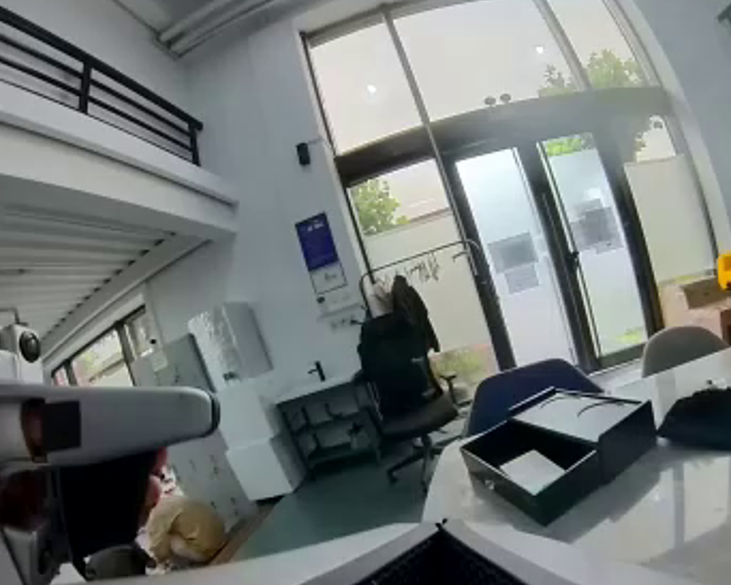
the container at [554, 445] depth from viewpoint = 40.9 cm
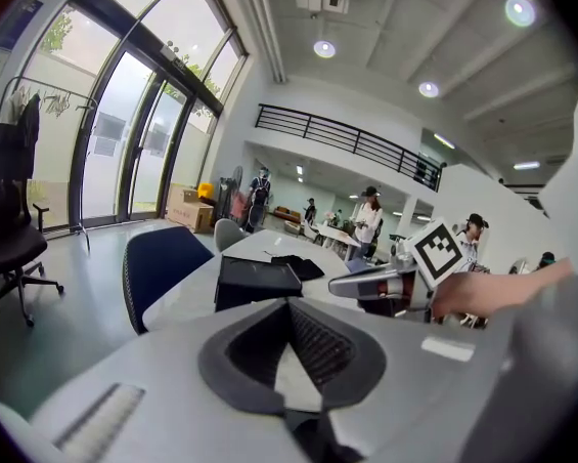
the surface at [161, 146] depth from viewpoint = 188.7 cm
